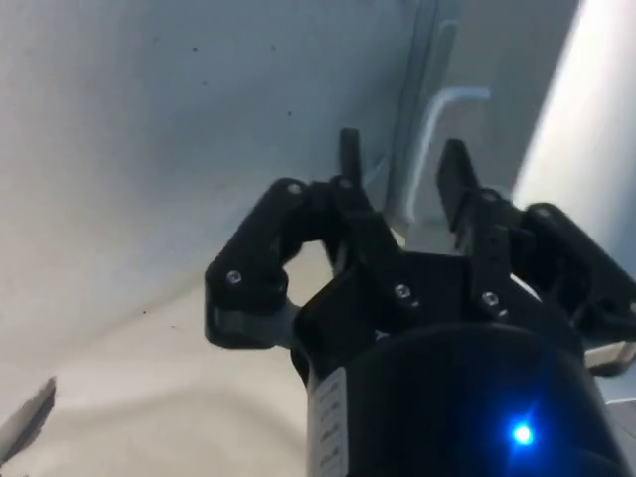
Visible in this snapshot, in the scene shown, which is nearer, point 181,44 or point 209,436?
point 181,44

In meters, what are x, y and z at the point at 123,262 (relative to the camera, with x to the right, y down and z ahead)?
(-0.159, 0.011, 0.490)

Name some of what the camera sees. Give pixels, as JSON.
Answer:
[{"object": "handle", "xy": [430, 121]}]

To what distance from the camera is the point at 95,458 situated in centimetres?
57.4

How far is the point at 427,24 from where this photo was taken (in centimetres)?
51.9

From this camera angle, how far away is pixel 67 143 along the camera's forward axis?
42.2 centimetres

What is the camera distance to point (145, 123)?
44.5cm

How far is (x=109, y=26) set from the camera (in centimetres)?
40.1

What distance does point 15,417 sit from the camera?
504 mm

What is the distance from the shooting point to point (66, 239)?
455 mm

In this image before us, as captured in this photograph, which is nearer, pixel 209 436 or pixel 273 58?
pixel 273 58

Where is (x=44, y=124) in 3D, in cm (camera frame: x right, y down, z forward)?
(-18.5, -8.3, 40.8)

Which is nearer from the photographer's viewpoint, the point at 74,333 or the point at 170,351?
the point at 74,333

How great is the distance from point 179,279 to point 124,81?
6.95 inches

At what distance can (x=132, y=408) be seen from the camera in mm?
568

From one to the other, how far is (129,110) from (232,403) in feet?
1.105

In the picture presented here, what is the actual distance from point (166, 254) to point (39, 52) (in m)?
0.184

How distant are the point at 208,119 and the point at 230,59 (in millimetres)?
48
